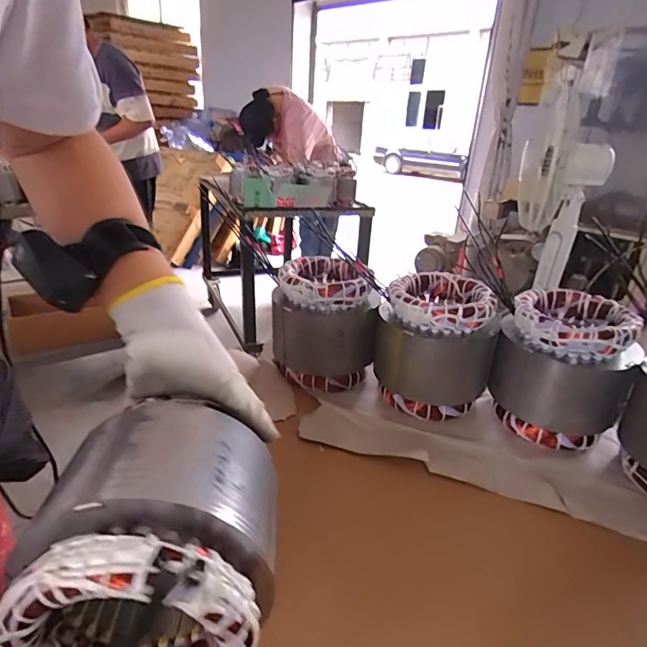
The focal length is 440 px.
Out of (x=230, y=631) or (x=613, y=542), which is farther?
(x=613, y=542)

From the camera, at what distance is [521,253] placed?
2340 mm

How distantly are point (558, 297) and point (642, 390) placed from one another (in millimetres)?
159

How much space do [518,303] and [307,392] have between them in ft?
0.968

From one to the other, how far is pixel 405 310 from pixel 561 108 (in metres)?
1.099

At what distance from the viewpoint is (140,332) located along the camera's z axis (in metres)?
0.332

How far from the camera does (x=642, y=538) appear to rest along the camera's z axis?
1.392ft

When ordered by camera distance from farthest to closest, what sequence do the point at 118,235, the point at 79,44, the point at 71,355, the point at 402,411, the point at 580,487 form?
the point at 71,355, the point at 402,411, the point at 580,487, the point at 118,235, the point at 79,44

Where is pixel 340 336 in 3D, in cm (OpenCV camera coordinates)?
(2.2, 1.6, 57.0)

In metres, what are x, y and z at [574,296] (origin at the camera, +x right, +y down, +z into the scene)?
(0.324, -0.035, 0.569)

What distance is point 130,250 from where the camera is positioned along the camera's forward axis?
13.86 inches

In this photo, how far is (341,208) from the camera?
1.988 metres

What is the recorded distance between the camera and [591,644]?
0.328 m

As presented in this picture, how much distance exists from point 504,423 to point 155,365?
442mm

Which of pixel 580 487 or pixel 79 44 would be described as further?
pixel 580 487

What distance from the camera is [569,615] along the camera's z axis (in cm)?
34.7

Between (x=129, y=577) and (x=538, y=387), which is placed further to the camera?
(x=538, y=387)

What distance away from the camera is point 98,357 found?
7.144 feet

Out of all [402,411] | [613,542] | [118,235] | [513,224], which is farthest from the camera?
[513,224]

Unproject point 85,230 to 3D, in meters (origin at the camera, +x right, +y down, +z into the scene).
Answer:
(-0.191, -0.075, 0.356)

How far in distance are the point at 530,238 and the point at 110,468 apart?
7.878 ft

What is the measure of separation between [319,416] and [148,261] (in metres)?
0.292

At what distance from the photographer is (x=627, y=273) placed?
240.8cm
